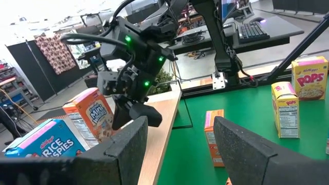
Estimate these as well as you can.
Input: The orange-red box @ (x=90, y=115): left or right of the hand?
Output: Left
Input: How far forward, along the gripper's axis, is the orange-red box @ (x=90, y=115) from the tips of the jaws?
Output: 220 mm
